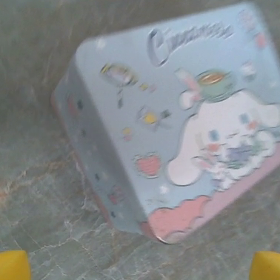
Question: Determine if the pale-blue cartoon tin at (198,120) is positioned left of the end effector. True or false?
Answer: false

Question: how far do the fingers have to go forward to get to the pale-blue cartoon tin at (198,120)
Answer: Around 11.6 cm forward.

